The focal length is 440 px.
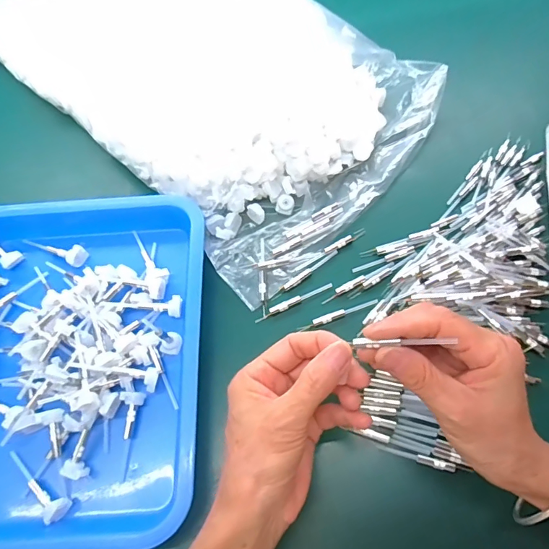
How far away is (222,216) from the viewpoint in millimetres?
420

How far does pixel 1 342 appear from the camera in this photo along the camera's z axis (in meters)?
0.389

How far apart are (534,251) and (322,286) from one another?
0.625ft

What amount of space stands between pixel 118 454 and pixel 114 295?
131 mm

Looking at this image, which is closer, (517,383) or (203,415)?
(517,383)

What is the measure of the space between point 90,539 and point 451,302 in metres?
0.319

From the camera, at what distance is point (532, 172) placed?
0.417 m

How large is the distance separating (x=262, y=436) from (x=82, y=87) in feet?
1.375

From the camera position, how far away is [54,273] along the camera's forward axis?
16.49 inches

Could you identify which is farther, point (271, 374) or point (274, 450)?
point (271, 374)

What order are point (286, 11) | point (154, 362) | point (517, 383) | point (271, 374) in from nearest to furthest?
point (517, 383) < point (271, 374) < point (154, 362) < point (286, 11)

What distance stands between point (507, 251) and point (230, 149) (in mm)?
270

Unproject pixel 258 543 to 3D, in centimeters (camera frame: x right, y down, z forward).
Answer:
(-0.9, 15.3, 24.4)

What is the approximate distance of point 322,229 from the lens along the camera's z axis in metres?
0.408

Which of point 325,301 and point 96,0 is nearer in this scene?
point 325,301

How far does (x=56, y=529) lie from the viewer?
1.047 feet

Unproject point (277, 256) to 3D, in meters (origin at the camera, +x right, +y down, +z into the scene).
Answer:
(0.003, -0.016, 0.403)

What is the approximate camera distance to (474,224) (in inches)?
15.51

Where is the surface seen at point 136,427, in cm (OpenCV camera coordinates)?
(-10.8, 12.1, 35.0)

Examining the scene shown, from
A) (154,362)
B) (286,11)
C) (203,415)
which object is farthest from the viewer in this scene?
(286,11)

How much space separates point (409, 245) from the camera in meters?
0.393

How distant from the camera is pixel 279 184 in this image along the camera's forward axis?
426 mm

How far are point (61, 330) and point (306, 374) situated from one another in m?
0.224
